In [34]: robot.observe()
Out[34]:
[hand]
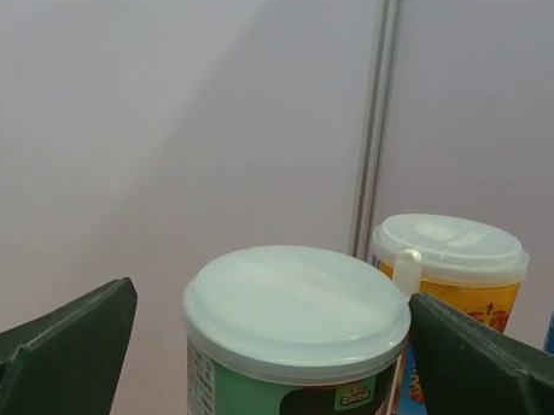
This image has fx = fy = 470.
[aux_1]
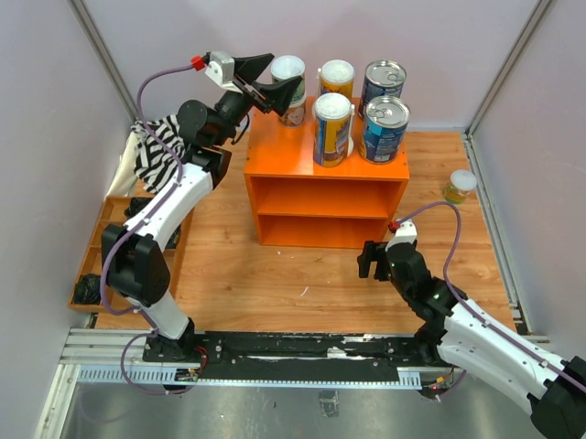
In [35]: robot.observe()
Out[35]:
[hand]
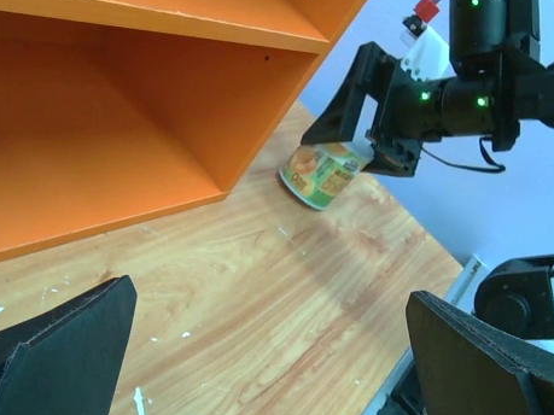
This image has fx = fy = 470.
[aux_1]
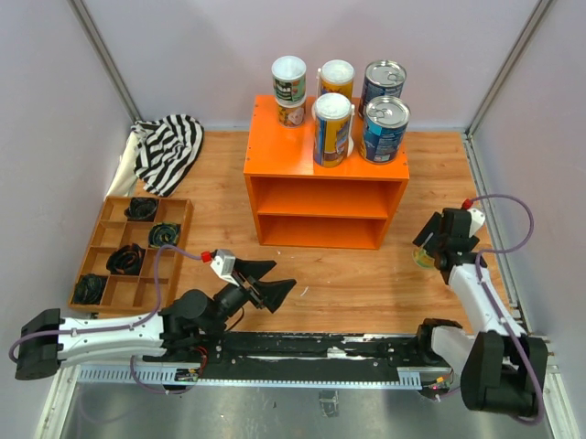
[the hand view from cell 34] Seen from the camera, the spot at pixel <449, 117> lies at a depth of 29.6 in.
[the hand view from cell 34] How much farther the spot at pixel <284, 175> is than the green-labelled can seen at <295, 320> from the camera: 22.0 in.
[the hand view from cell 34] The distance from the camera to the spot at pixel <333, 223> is 32.0 in.
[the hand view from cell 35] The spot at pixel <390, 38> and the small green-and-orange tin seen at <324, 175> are 13.5 in apart.
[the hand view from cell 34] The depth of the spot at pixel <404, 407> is 8.0 in.
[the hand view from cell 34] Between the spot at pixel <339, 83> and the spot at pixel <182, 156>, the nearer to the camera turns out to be the spot at pixel <182, 156>.
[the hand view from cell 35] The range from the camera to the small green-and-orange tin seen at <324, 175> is 21.2 in.
